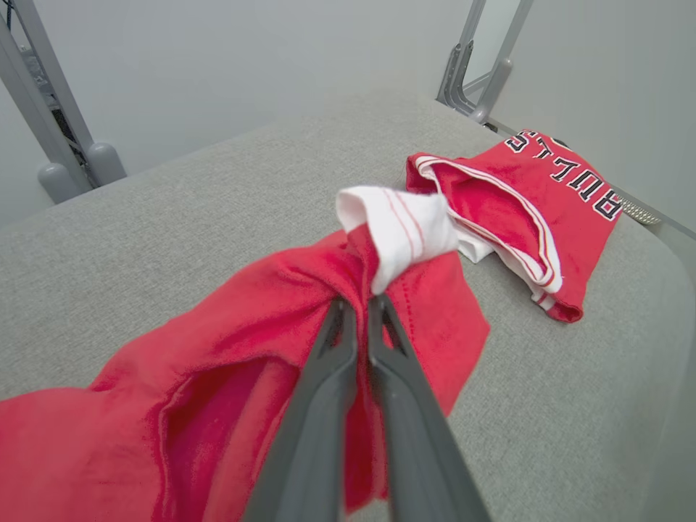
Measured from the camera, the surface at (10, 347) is 21.7 centimeters away.
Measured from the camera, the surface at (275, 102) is 74.5 centimeters away.
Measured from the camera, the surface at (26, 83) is 45.0 centimeters away.
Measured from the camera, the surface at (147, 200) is 31.9 centimeters away.
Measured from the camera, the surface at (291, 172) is 36.4 centimeters away.
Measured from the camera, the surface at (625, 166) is 75.9 centimeters away.
